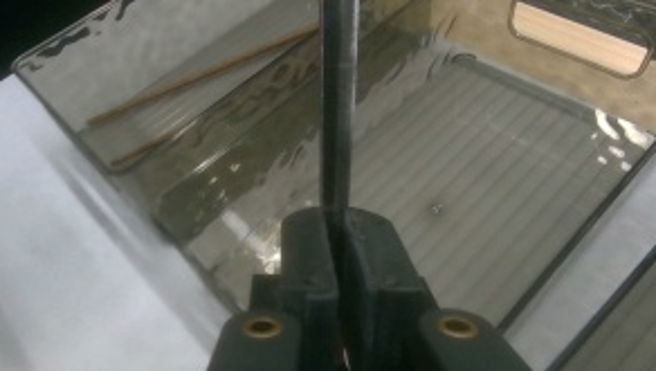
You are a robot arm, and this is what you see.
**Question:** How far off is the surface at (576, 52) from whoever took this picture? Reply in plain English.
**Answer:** Approximately 12.6 inches.

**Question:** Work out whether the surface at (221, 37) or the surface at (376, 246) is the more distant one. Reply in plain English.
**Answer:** My answer is the surface at (221, 37).

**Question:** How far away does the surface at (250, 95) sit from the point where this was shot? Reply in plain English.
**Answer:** Roughly 10.9 inches from the viewpoint.

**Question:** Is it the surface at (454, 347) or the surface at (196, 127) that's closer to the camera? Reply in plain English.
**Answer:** I'd say the surface at (454, 347).

